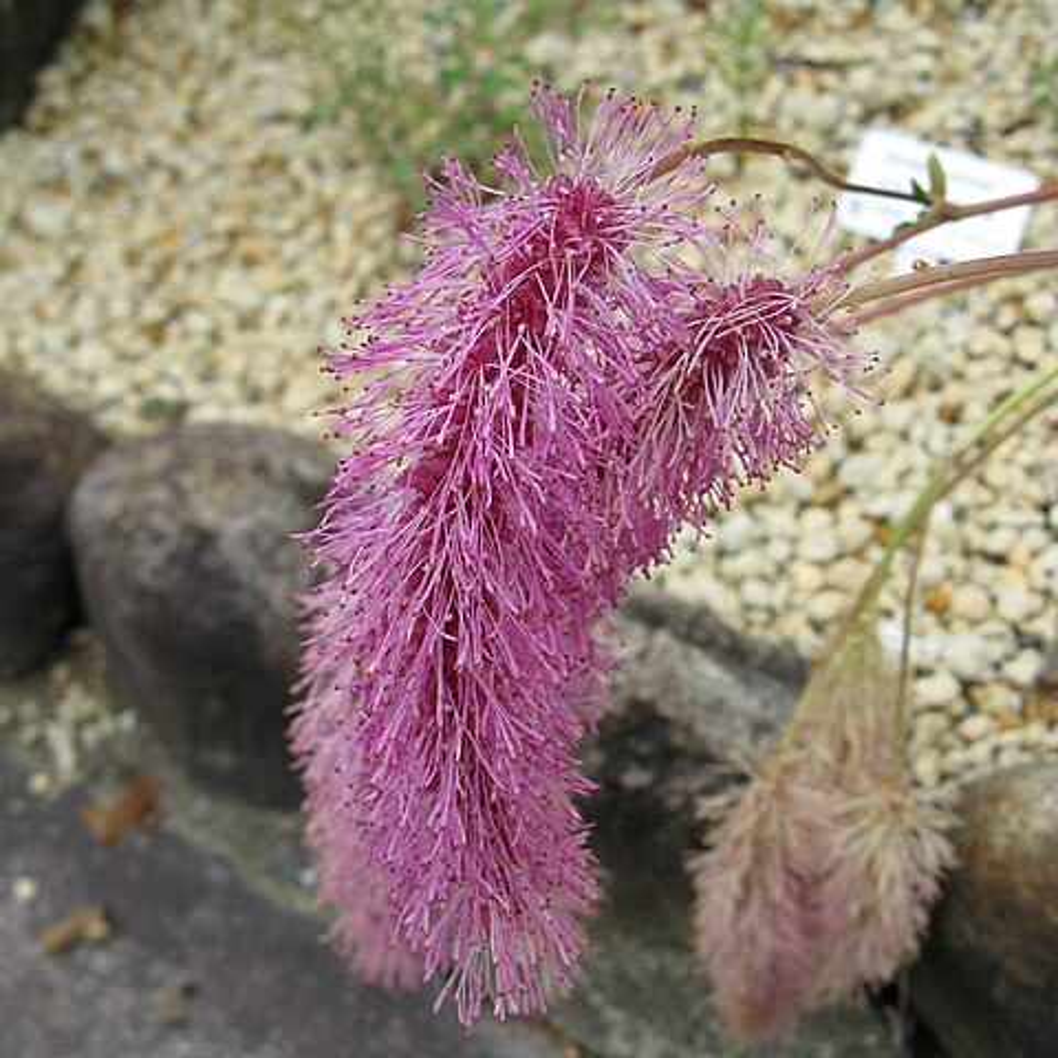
Size-wise, of the white plant tag located at x=962, y=190 and the gray rock located at x=203, y=591, the bigger one is the gray rock.
The white plant tag located at x=962, y=190 measures 61 millimetres across.
A straight line from the dried leaf located at x=122, y=810 to the gray rock located at x=203, y=591 would be 178 millimetres long.
